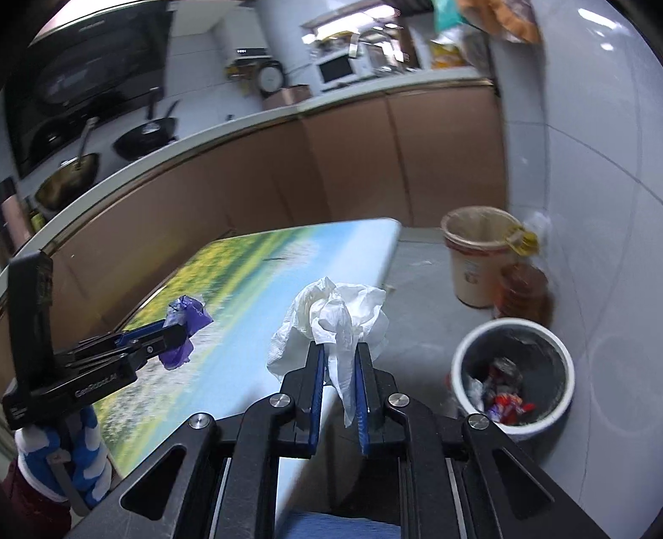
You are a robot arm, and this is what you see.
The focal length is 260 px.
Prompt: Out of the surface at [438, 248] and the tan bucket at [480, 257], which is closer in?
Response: The tan bucket at [480, 257]

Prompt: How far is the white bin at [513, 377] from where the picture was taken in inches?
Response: 17.4 in

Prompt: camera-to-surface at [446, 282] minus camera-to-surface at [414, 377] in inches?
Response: 11.2 in

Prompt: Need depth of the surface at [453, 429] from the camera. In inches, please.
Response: 2.4 in

